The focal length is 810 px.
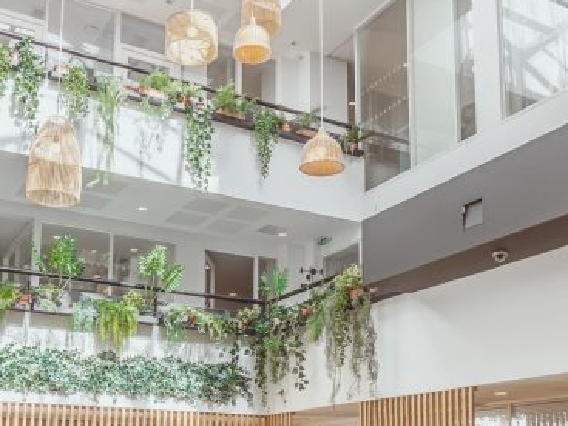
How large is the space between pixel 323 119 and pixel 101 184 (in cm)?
316

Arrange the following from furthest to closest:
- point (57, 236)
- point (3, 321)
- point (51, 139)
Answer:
point (57, 236)
point (3, 321)
point (51, 139)

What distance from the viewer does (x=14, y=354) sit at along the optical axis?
10.2 metres

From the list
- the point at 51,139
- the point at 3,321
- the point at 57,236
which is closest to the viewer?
the point at 51,139

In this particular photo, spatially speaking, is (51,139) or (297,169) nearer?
(51,139)

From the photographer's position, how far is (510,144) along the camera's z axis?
921 cm

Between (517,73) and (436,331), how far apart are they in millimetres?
3038

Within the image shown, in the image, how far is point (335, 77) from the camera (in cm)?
1371

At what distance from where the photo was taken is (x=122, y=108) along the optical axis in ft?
35.2

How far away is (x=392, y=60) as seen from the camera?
12.2m

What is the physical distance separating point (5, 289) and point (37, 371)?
1.14 m

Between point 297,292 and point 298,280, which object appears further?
point 298,280

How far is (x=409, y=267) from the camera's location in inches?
334

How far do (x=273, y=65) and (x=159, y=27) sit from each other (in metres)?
1.99

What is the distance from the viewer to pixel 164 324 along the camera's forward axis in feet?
37.6

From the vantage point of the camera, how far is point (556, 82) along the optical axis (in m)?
8.93

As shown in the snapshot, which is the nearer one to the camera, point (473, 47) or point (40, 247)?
point (473, 47)

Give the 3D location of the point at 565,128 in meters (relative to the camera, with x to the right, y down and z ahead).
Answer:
(2.33, -0.66, 6.91)

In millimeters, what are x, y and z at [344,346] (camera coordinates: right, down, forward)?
(791, 1752, 10426)

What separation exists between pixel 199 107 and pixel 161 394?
3.98 m

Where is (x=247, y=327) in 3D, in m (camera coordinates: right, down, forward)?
(-0.55, 1.75, 12.11)

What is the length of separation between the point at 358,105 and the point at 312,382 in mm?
4300

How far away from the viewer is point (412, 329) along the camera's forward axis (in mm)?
9453
